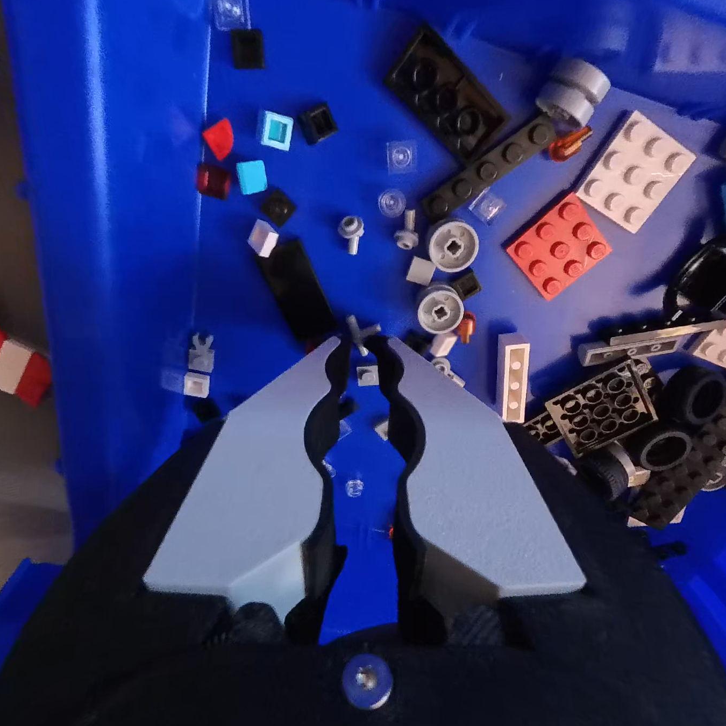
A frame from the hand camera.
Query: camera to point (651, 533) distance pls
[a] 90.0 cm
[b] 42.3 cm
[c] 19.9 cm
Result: c
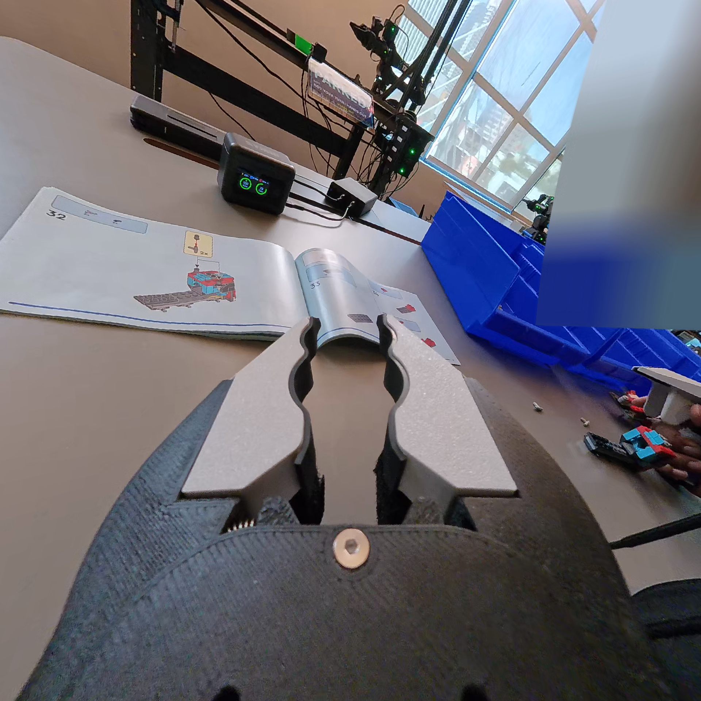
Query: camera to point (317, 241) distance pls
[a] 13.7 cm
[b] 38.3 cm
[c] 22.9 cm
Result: b
